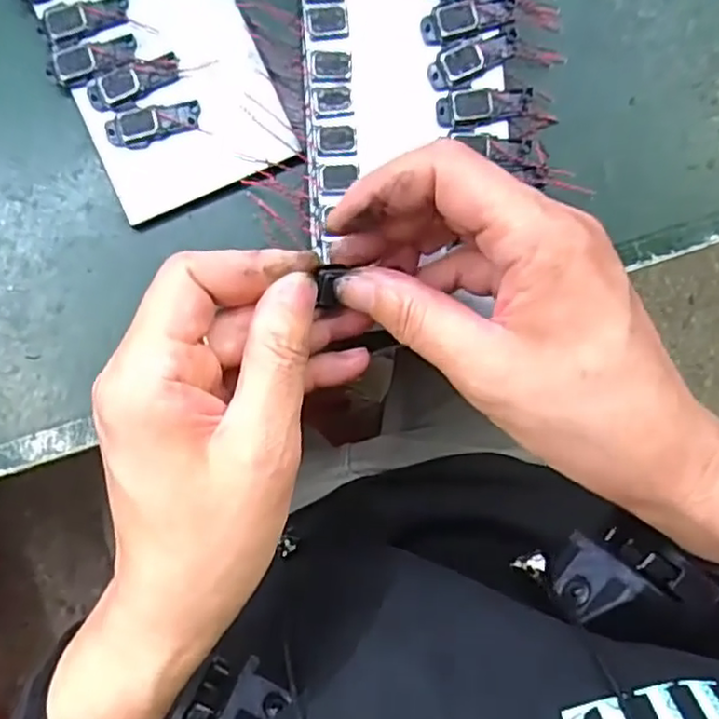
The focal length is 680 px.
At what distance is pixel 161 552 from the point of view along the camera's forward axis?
0.205 metres

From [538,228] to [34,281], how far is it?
0.714ft

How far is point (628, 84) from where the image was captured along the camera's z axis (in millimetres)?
310

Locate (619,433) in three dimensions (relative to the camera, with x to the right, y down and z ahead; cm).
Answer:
(7.5, 2.1, 19.8)

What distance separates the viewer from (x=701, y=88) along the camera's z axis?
12.32 inches

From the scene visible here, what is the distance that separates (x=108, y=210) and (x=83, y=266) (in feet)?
0.088

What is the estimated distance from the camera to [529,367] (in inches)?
8.00

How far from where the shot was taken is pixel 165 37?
0.960ft

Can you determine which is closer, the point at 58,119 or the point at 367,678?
the point at 367,678

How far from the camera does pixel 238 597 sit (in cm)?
21.6

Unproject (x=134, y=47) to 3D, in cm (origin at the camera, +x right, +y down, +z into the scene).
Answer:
(-9.7, -13.4, 29.4)

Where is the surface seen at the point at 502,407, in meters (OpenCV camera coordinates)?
(0.044, 0.015, 0.210)

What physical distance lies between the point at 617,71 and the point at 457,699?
0.270 meters

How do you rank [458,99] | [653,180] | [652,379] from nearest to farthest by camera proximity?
1. [652,379]
2. [458,99]
3. [653,180]

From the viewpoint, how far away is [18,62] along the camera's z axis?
29.2cm

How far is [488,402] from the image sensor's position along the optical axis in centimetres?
21.2

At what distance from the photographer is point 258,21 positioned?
0.298m

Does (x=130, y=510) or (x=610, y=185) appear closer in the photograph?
(x=130, y=510)

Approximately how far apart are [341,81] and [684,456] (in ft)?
0.633

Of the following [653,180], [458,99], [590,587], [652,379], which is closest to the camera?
[652,379]

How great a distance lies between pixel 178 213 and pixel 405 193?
0.128 metres

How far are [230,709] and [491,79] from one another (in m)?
0.265
